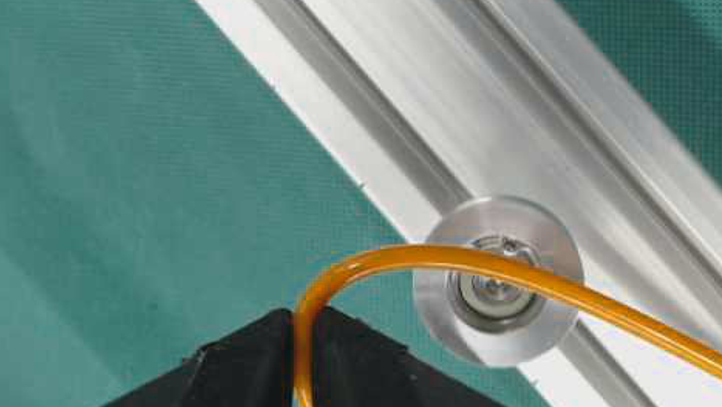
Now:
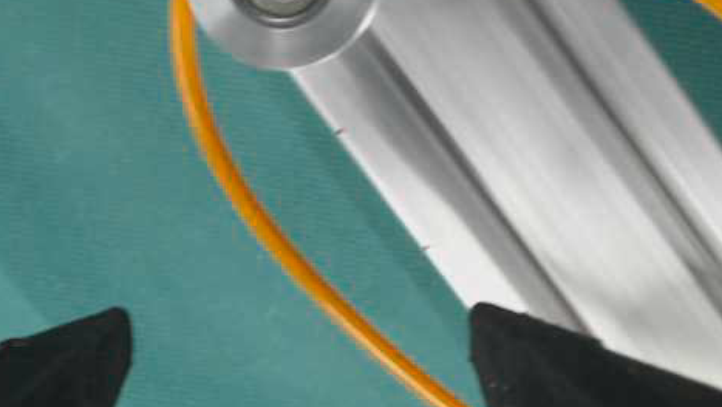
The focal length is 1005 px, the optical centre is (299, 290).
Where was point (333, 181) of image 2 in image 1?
[527, 405]
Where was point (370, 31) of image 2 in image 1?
hidden
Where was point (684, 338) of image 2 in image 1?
out of view
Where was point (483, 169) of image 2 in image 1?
out of view
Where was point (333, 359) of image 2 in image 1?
out of view
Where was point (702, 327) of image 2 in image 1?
out of view
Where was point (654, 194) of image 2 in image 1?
out of view
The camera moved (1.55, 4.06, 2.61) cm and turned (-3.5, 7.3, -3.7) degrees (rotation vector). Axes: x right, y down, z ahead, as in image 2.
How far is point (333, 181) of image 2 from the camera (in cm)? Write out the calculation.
In image 1: (527, 405)
Lens distortion: small
With the camera's turn undone = (527, 405) rotated by (3.5, -7.3, 3.7) degrees = (389, 351)
Disparity in y = 351 - 181 = 170 px
Pixels from centre = 351 - 290 = 61 px
Depth = (focal length × move down - pixels from centre × move ahead) / disparity = (1005 × 4.06 - 61 × 2.61) / 170 = (4080.3 - 159.21) / 170 = 3921.09 / 170 = 23.1 cm
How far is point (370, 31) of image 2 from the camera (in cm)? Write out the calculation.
In image 1: hidden, so can't triangulate
Estimated depth ≈ 19.6 cm
